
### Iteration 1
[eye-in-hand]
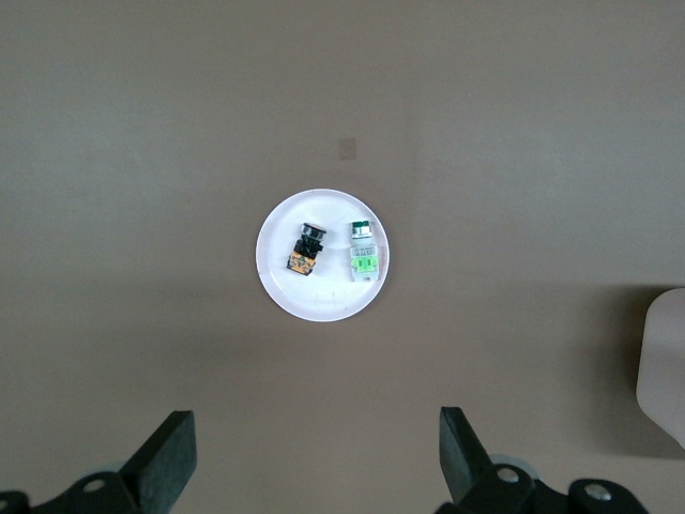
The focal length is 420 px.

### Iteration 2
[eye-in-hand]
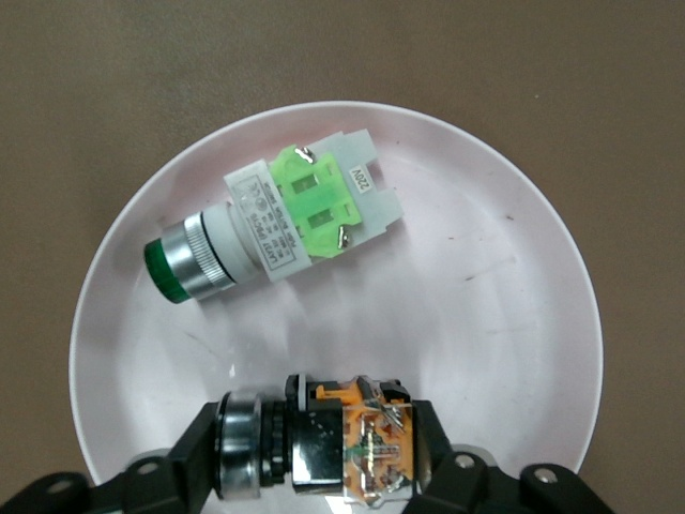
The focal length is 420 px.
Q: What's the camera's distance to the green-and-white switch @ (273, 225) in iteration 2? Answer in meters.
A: Somewhere near 0.128 m.
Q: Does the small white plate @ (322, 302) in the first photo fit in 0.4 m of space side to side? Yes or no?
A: yes
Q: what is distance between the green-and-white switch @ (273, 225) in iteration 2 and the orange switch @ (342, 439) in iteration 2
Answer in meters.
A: They're about 0.070 m apart.
